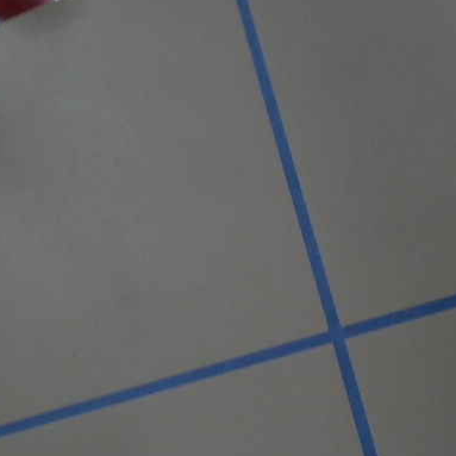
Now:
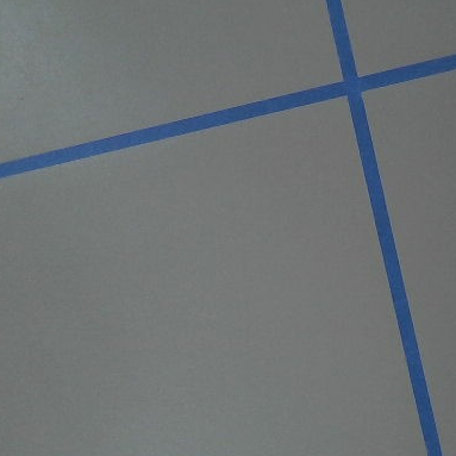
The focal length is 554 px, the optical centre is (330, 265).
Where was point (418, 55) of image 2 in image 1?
[391, 306]
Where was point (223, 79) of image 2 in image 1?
[230, 333]
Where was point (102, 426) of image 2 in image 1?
out of view
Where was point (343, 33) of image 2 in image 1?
[327, 291]
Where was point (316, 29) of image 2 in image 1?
[304, 288]
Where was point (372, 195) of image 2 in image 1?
[358, 430]
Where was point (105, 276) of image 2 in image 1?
out of view
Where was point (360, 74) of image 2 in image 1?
[342, 324]
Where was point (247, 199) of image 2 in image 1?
[252, 435]
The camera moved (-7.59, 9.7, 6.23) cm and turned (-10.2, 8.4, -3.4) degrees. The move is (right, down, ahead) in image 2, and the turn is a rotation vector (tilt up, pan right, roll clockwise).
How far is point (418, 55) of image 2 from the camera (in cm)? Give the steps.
Same point in image 1: (391, 306)
Lens distortion: small
Without the rotation = (391, 306) rotated by (10.2, -8.4, 3.4) degrees = (310, 208)
Disparity in y = 208 - 55 = 153 px
Pixels from centre = 208 - 265 = -57 px
Depth = (focal length · move down - pixels from centre · move ahead) / disparity = (554 · 9.7 - (-57) · 6.23) / 153 = (5373.8 - (-355.11)) / 153 = 5728.91 / 153 = 37.4 cm
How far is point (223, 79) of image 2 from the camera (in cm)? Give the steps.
Same point in image 1: (230, 333)
Lens distortion: small
Without the rotation = (230, 333) rotated by (10.2, -8.4, 3.4) degrees = (143, 226)
Disparity in y = 226 - 79 = 147 px
Pixels from centre = 226 - 265 = -39 px
Depth = (focal length · move down - pixels from centre · move ahead) / disparity = (554 · 9.7 - (-39) · 6.23) / 147 = (5373.8 - (-242.97)) / 147 = 5616.77 / 147 = 38.2 cm
